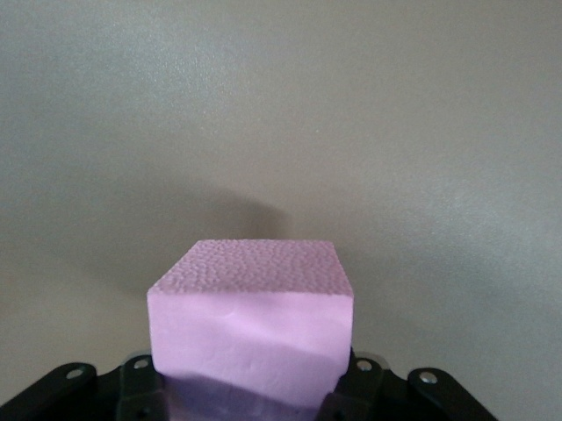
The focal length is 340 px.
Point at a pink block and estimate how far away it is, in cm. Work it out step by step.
Pixel: (250, 316)
Endpoints: (150, 324), (351, 324)
Size in pixels = 351 - 150 = 201 px
True size ≈ 6.1 cm
Depth = focal length * true size / size in pixels = 340 * 6.1 / 201 = 10.3 cm
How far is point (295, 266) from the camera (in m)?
0.125
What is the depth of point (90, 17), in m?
0.179
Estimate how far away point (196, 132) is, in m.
0.189
